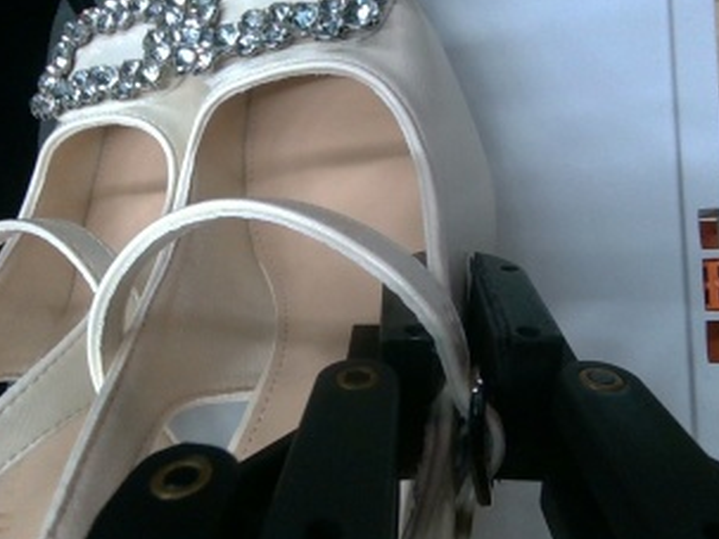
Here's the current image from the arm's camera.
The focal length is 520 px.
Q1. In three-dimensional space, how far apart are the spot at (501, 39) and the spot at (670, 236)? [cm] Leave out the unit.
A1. 7.5

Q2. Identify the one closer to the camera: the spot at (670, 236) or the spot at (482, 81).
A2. spot at (670, 236)

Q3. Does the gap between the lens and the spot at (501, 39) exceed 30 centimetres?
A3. no

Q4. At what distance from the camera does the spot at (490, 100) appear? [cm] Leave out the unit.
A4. 15.1

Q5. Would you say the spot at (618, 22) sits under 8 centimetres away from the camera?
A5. no

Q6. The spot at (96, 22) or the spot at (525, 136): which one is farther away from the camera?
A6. spot at (96, 22)

